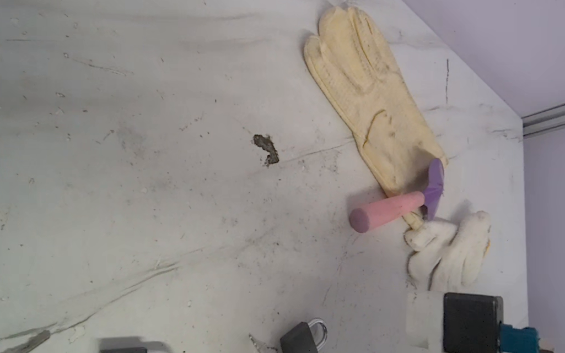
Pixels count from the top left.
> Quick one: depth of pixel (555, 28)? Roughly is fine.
Roughly 0.60 metres
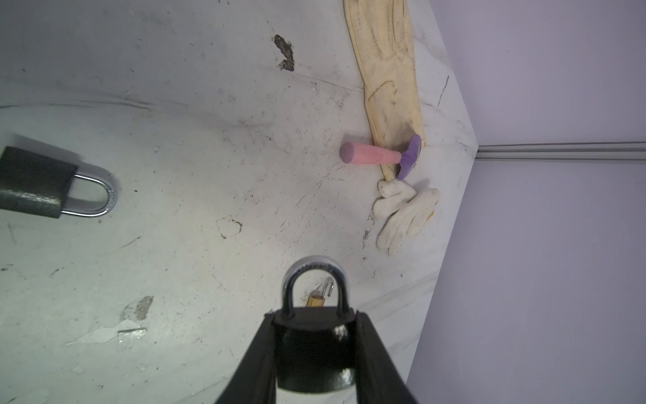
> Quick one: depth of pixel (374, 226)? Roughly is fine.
Roughly 0.37 metres
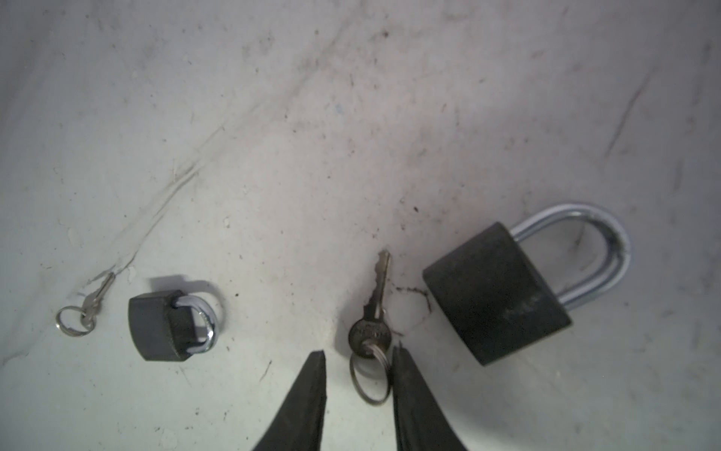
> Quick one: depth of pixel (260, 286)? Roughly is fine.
Roughly 0.11 metres
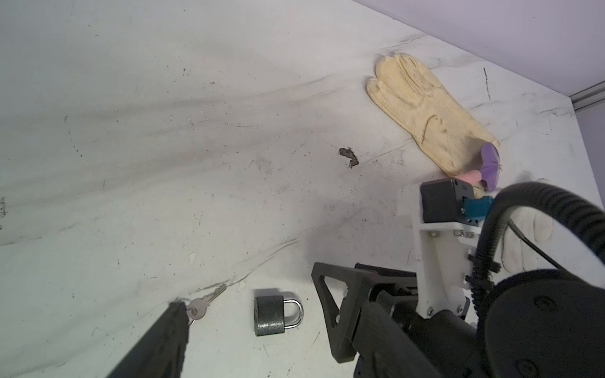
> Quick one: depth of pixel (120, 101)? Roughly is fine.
Roughly 0.27 metres
